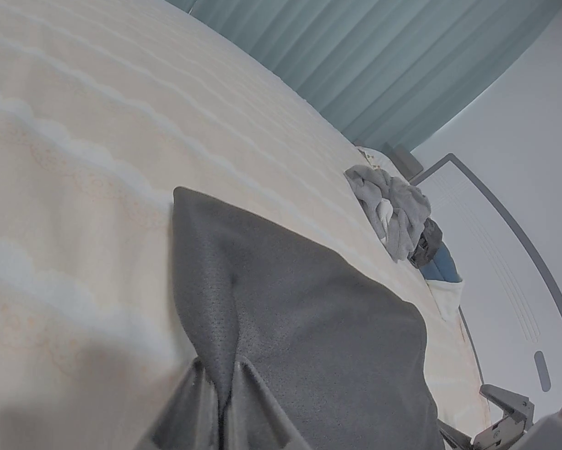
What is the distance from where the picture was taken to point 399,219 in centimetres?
47.0

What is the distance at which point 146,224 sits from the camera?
10.9 cm

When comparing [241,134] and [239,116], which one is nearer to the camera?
[241,134]

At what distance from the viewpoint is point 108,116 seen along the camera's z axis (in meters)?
0.129

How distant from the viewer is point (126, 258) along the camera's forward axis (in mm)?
91

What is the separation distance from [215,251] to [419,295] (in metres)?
0.543

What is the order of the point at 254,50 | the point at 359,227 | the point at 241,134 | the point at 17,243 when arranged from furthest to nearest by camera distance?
the point at 254,50, the point at 359,227, the point at 241,134, the point at 17,243

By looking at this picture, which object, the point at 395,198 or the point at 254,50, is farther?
the point at 254,50

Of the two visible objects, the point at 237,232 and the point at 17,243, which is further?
the point at 237,232

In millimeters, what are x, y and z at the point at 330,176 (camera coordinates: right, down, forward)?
(91, -87, 442)

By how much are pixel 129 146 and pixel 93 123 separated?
0.030m

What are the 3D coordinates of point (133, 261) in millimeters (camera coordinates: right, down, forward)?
(-66, 17, 93)

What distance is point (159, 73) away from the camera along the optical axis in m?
0.219

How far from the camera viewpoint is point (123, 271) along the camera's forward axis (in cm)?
8.6

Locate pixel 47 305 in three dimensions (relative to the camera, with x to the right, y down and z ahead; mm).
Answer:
(-81, 29, 55)

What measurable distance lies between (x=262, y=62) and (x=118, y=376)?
159.9 cm

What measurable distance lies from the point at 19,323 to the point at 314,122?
84.9 cm

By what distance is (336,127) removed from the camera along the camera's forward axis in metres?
1.617

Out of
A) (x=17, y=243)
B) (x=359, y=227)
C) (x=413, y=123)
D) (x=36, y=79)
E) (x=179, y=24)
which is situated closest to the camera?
(x=17, y=243)

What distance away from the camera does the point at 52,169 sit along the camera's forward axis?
0.081 meters

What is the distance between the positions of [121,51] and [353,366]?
1.245 ft

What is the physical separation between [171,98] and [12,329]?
9.08 inches

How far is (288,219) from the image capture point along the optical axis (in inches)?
8.82
